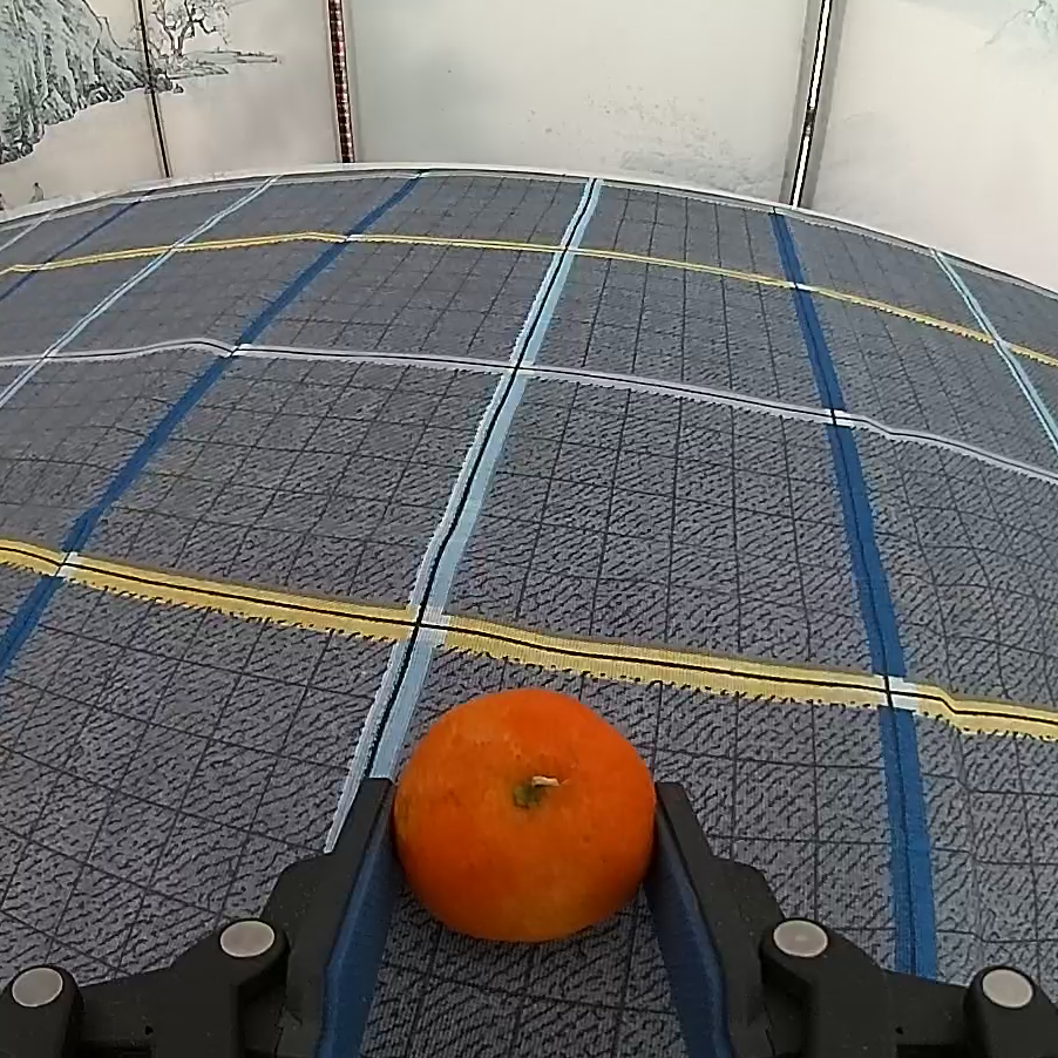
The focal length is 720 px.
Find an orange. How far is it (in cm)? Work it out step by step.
Position in the image: (520, 804)
Endpoints: (394, 815), (652, 815)
Size in pixels = 652 - 394 = 258 px
Real size: about 3.8 cm
Distance = focal length * real size / size in pixels = 720 * 3.8 / 258 = 10.6 cm
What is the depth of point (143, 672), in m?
0.147
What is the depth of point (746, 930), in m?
0.079
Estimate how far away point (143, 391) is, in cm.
22.0
